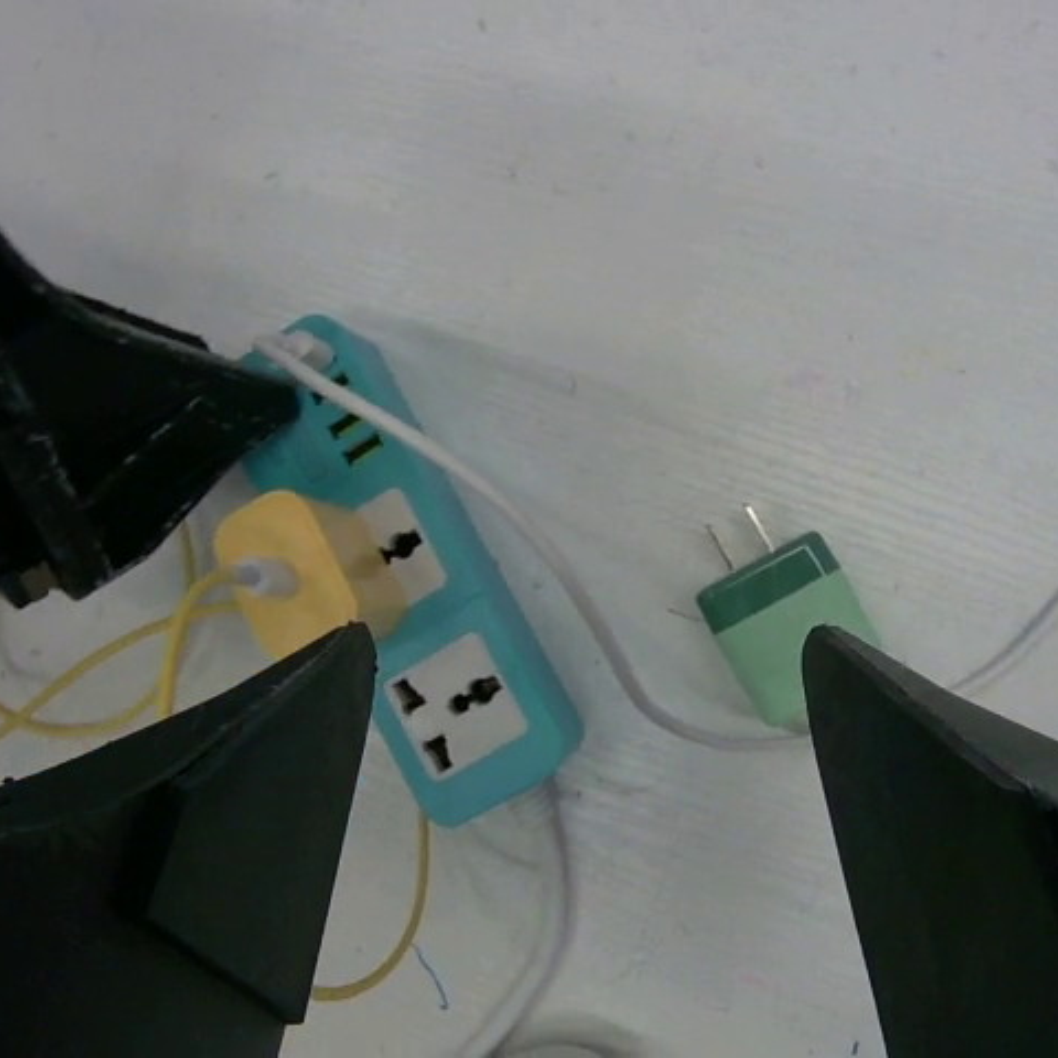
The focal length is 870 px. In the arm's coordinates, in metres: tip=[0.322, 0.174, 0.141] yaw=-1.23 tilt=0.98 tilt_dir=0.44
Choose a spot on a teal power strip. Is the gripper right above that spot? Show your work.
Teal power strip: pixel (477, 717)
Going straight down, the gripper lands at: (651, 637)
Gap right in the picture ≈ -0.047 m
Gap up in the picture ≈ -0.023 m
Picture right, in the arm's axes = (cos(yaw), sin(yaw)) = (cos(-1.23), sin(-1.23)) = (0.334, -0.942)
Picture up, in the arm's axes = (-sin(yaw), cos(yaw)) = (0.942, 0.334)
Move = gap right * picture right + gap up * picture up = -0.047 * (0.334, -0.942) + (-0.023) * (0.942, 0.334) = (-0.037, 0.037) m
New position = tip + move = (0.322, 0.174) + (-0.037, 0.037) = (0.285, 0.211) m
Distance to move = sqrt((-0.037)^2 + 0.037^2) = 0.052 m
Lined up (within 0.02 m)? 0.052 >= 0.02, so no
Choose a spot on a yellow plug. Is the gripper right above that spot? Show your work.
Yellow plug: pixel (344, 585)
Going straight down, the gripper lands at: (651, 637)
Gap right in the picture ≈ -0.071 m
Gap up in the picture ≈ 0.013 m
Picture right, in the arm's axes = (cos(yaw), sin(yaw)) = (cos(-1.23), sin(-1.23)) = (0.334, -0.942)
Picture up, in the arm's axes = (-sin(yaw), cos(yaw)) = (0.942, 0.334)
Move = gap right * picture right + gap up * picture up = -0.071 * (0.334, -0.942) + 0.013 * (0.942, 0.334) = (-0.011, 0.071) m
New position = tip + move = (0.322, 0.174) + (-0.011, 0.071) = (0.311, 0.245) m
Distance to move = sqrt((-0.011)^2 + 0.071^2) = 0.072 m
Lined up (within 0.02 m)? 0.072 >= 0.02, so no
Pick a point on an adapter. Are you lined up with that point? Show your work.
Adapter: pixel (761, 611)
Going straight down, the gripper lands at: (651, 637)
Gap right in the picture ≈ 0.034 m
Gap up in the picture ≈ 0.008 m
Picture right, in the arm's axes = (cos(yaw), sin(yaw)) = (cos(-1.23), sin(-1.23)) = (0.334, -0.942)
Picture up, in the arm's axes = (-sin(yaw), cos(yaw)) = (0.942, 0.334)
Move = gap right * picture right + gap up * picture up = 0.034 * (0.334, -0.942) + 0.008 * (0.942, 0.334) = (0.019, -0.029) m
New position = tip + move = (0.322, 0.174) + (0.019, -0.029) = (0.341, 0.145) m
Distance to move = sqrt(0.019^2 + (-0.029)^2) = 0.035 m
Lined up (within 0.02 m)? 0.035 >= 0.02, so no
